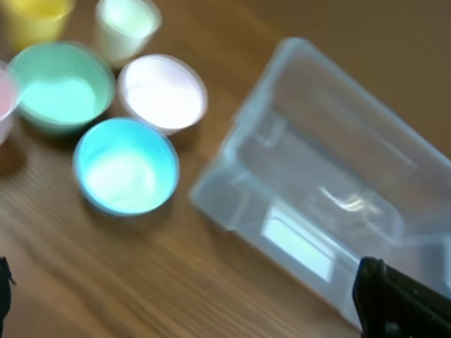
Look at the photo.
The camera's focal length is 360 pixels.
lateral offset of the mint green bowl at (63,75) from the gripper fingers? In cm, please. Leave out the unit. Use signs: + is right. -16.4
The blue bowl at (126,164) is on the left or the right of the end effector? left
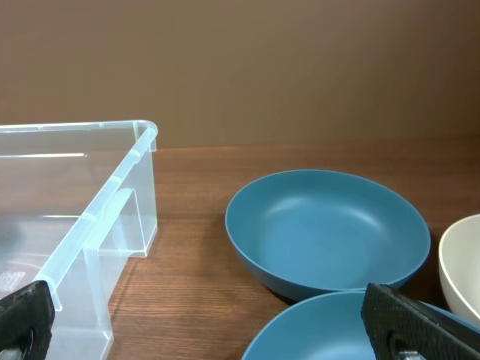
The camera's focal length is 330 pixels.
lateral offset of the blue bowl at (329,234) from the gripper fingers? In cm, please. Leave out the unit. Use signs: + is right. 13.2
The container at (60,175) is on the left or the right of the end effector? left
